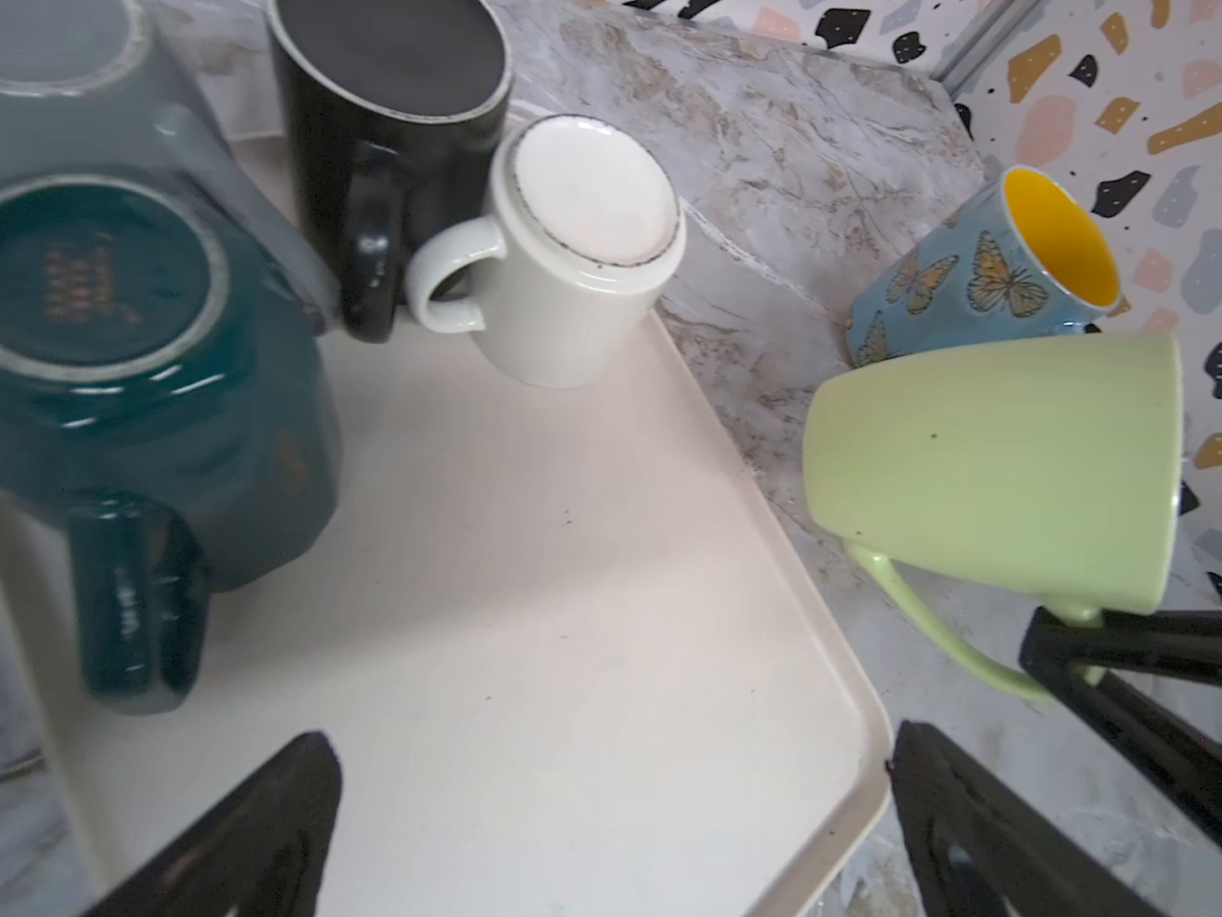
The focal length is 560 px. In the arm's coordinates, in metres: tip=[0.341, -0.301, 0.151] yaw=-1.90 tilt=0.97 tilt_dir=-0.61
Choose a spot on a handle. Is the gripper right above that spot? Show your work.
Handle: pixel (141, 588)
Where the gripper would land: (485, 743)
Gap right in the image ≈ -0.095 m
Gap up in the image ≈ 0.033 m
Image right, in the arm's axes = (cos(yaw), sin(yaw)) = (cos(-1.90), sin(-1.90)) = (-0.323, -0.946)
Image up, in the arm's axes = (-sin(yaw), cos(yaw)) = (0.946, -0.323)
Move = gap right × image right + gap up × image up = -0.095 × (-0.323, -0.946) + 0.033 × (0.946, -0.323) = (0.062, 0.079) m
New position = tip + move = (0.341, -0.301) + (0.062, 0.079) = (0.403, -0.222) m
Distance to move = √(0.062² + 0.079²) = 0.100 m
Lined up (within 0.02 m)? 0.100 ≥ 0.02, so no
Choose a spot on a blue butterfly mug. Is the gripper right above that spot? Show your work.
Blue butterfly mug: pixel (1015, 271)
Where the gripper would land: (485, 743)
Gap right in the image ≈ 0.216 m
Gap up in the image ≈ 0.189 m
Image right, in the arm's axes = (cos(yaw), sin(yaw)) = (cos(-1.90), sin(-1.90)) = (-0.323, -0.946)
Image up, in the arm's axes = (-sin(yaw), cos(yaw)) = (0.946, -0.323)
Move = gap right × image right + gap up × image up = 0.216 × (-0.323, -0.946) + 0.189 × (0.946, -0.323) = (0.109, -0.265) m
New position = tip + move = (0.341, -0.301) + (0.109, -0.265) = (0.450, -0.566) m
Distance to move = √(0.109² + (-0.265)²) = 0.287 m
Lined up (within 0.02 m)? 0.287 ≥ 0.02, so no
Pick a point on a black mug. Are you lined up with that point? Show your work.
Black mug: pixel (391, 55)
Where the gripper would land: (485, 743)
Gap right in the image ≈ -0.065 m
Gap up in the image ≈ 0.188 m
Image right, in the arm's axes = (cos(yaw), sin(yaw)) = (cos(-1.90), sin(-1.90)) = (-0.323, -0.946)
Image up, in the arm's axes = (-sin(yaw), cos(yaw)) = (0.946, -0.323)
Move = gap right × image right + gap up × image up = -0.065 × (-0.323, -0.946) + 0.188 × (0.946, -0.323) = (0.199, 0.001) m
New position = tip + move = (0.341, -0.301) + (0.199, 0.001) = (0.540, -0.300) m
Distance to move = √(0.199² + 0.001²) = 0.199 m
Lined up (within 0.02 m)? 0.199 ≥ 0.02, so no
